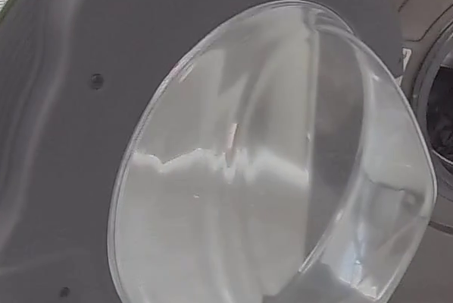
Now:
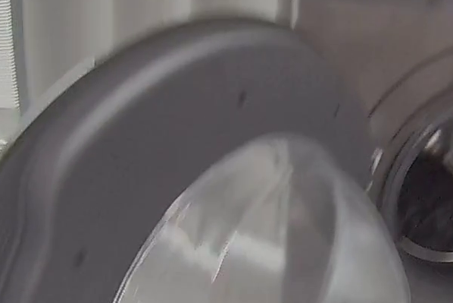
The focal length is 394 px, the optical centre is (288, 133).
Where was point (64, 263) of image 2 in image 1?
[80, 91]
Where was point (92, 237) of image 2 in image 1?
[110, 66]
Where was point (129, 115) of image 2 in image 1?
out of view
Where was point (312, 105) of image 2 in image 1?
out of view
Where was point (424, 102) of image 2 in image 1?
out of view
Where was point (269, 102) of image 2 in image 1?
out of view
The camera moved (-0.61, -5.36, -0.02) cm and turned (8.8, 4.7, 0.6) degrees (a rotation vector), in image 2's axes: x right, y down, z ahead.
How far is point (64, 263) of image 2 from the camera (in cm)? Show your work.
In image 1: (80, 91)
Lens distortion: too large to triangulate
Depth ≈ 16.3 cm
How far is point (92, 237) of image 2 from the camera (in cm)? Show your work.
In image 1: (110, 66)
Lens distortion: too large to triangulate
Depth ≈ 17.4 cm
